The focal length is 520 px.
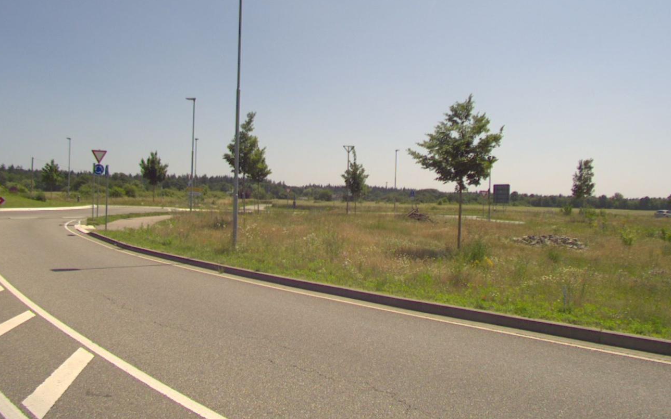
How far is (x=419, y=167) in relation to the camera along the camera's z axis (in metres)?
14.9

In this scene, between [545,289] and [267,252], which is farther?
[267,252]

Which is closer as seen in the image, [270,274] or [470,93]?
[270,274]

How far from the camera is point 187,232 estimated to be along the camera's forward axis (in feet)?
60.7

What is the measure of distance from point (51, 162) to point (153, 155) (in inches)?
556

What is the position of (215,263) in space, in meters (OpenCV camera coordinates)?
(-3.07, 1.33, 13.11)

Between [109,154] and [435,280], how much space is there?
78.9 ft

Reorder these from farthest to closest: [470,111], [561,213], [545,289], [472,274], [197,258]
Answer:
[561,213] > [470,111] > [197,258] > [472,274] > [545,289]

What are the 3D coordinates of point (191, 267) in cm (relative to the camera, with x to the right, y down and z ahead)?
(-368, 145, 1306)

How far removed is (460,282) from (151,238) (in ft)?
42.5

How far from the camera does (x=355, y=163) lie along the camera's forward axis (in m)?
43.2

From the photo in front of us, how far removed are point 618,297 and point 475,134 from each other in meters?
6.64

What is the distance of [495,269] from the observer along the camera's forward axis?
11668 mm

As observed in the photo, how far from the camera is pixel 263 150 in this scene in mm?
24574

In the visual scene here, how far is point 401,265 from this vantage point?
1192cm

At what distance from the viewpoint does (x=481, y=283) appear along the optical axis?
9.89 metres

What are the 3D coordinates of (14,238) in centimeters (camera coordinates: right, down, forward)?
(-1199, 108, 1861)

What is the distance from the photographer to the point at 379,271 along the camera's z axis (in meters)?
11.4

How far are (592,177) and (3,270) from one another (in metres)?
52.9

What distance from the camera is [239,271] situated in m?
11.8

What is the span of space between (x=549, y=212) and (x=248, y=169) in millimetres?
47297

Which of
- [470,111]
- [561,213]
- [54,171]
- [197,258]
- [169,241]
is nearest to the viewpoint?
[197,258]

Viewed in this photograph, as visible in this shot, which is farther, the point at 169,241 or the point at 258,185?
the point at 258,185
